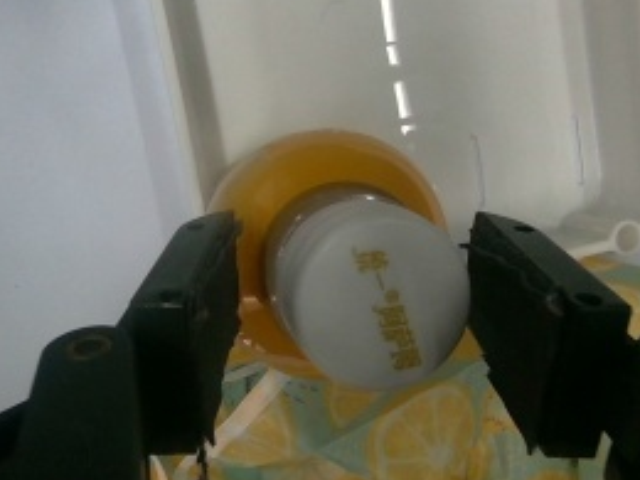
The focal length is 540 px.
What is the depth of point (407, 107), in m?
0.250
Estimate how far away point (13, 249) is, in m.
0.233
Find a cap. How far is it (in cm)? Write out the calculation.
Location: (368, 306)
Endpoints: (304, 353), (433, 225)
Span in the image = √((433 − 304)² + (353 − 225)²) = 182 px
Real span ≈ 3.0 cm
Depth = focal length × real span / span in the image = 540 × 3.0 / 182 = 8.9 cm
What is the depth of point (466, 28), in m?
0.251
